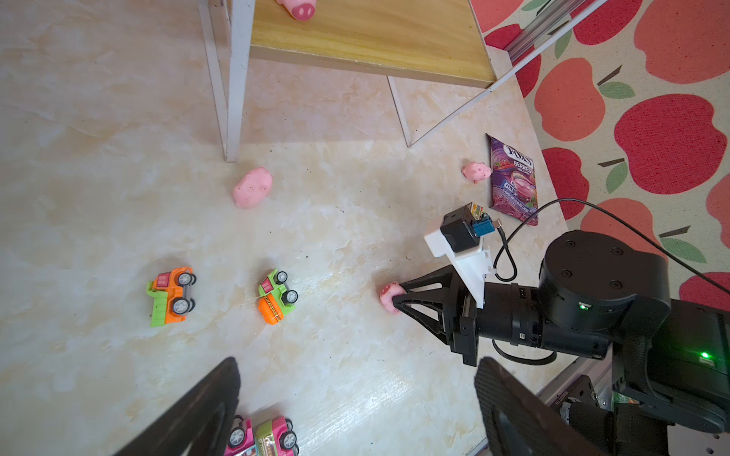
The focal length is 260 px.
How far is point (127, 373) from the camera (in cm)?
22.4
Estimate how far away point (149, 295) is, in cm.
24.3
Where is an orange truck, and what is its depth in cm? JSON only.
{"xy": [168, 290], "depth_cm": 23.0}
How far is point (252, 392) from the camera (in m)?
0.261
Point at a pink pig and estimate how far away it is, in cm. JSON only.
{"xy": [252, 189], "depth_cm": 28.3}
